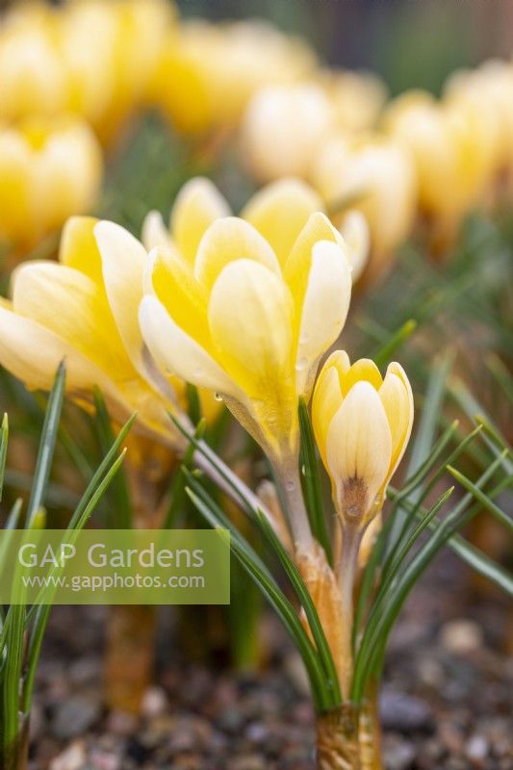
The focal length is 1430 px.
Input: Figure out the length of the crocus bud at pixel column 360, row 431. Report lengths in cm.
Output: 3.0 cm
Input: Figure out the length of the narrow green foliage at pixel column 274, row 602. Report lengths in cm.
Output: 4.7 cm
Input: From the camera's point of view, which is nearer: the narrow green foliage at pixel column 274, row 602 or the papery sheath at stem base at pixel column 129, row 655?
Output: The narrow green foliage
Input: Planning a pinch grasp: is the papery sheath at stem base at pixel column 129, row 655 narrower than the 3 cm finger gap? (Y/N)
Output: Y
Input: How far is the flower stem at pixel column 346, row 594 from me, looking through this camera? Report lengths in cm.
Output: 27.0 cm
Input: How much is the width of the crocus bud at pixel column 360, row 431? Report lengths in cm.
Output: 1.7 cm
